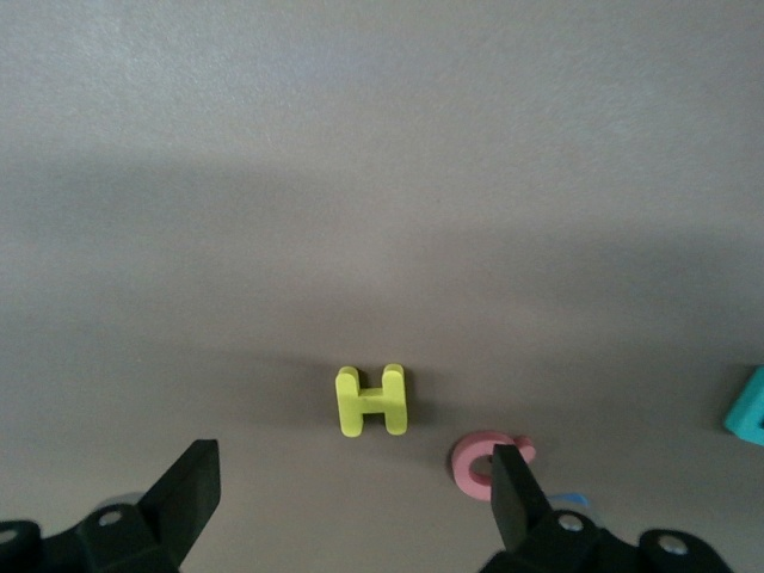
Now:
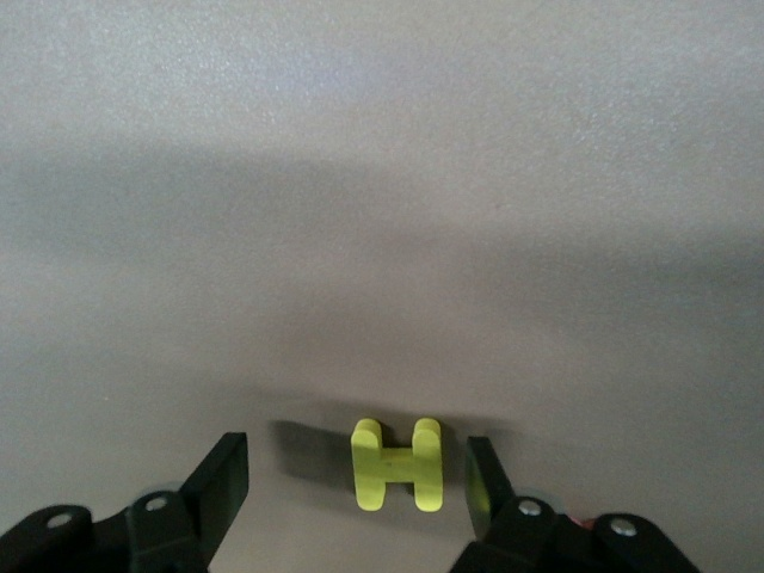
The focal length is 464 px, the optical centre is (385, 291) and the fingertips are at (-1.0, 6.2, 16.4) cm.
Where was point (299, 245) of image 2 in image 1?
[290, 233]
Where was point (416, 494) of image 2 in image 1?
[386, 422]
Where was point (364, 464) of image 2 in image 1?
[346, 402]
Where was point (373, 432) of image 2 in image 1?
[352, 377]
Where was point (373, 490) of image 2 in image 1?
[353, 420]
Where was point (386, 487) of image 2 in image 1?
[363, 418]
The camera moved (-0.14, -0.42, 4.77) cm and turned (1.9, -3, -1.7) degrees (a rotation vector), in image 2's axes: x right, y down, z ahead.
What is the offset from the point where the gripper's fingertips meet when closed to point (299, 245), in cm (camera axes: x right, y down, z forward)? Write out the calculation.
Same point in image 1: (290, 233)
Lens distortion: small
With the camera's turn undone = (290, 233) rotated by (-1.9, 3, 1.7) degrees = (317, 247)
Disparity in x = 317 - 299 = 18 px
Pixels from centre = 317 - 385 = -68 px
Depth = (focal length * move right - pixels from centre * move ahead) / disparity = (464 * (-0.14) - (-68) * 4.77) / 18 = (-64.96 - (-324.36)) / 18 = 259.4 / 18 = 14.4 cm
Right of the camera = (x - centre x) * depth / focal length = (299 - 385) * 14.4 / 464 = -2.7 cm
Down from the camera = (y - centre y) * depth / focal length = (245 - 291) * 14.4 / 464 = -1.4 cm
Offset = (right, down, depth) - fingertips = (-2.7, -1.4, 14.4) - (-1.0, 6.2, 16.4) = (-1.7, -7.6, -2.0) cm
Between the fingers? no
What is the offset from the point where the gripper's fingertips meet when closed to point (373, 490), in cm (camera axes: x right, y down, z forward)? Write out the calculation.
Same point in image 1: (353, 420)
Lens distortion: small
With the camera's turn undone = (353, 420) rotated by (-1.9, 3, 1.7) degrees = (373, 436)
Disparity in y = 436 - 490 = -54 px
Pixels from centre = 436 - 291 = 145 px
Depth = (focal length * move down - pixels from centre * move ahead) / disparity = (464 * (-0.42) - 145 * 4.77) / (-54) = (-194.88 - 691.65) / (-54) = -886.53 / (-54) = 16.4 cm
Right of the camera = (x - centre x) * depth / focal length = (373 - 385) * 16.4 / 464 = -0.4 cm
Down from the camera = (y - centre y) * depth / focal length = (490 - 291) * 16.4 / 464 = 7.0 cm
Offset = (right, down, depth) - fingertips = (-0.4, 7.0, 16.4) - (-1.0, 6.2, 16.4) = (0.6, 0.8, 0.0) cm
Between the fingers? yes
